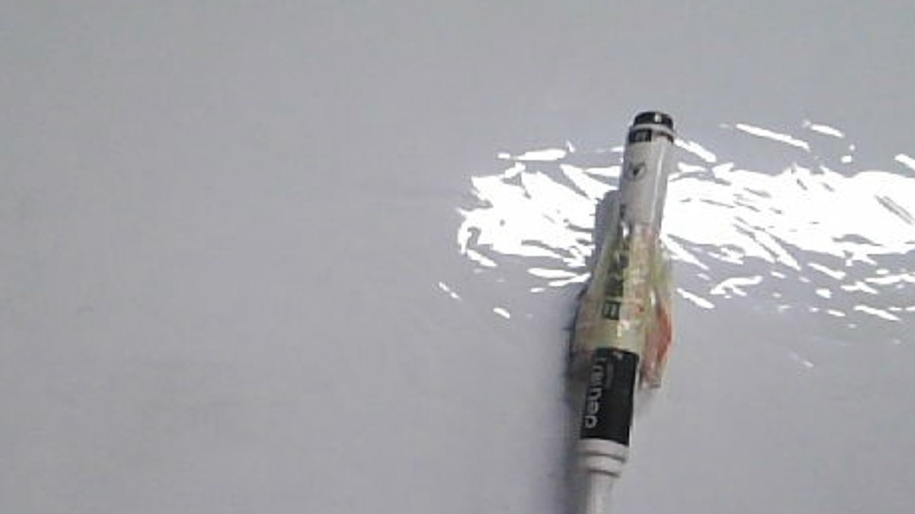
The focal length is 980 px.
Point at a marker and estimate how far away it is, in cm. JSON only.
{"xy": [622, 317], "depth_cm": 27.8}
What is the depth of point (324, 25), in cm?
33.0
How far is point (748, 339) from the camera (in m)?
0.312
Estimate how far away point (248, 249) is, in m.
0.304
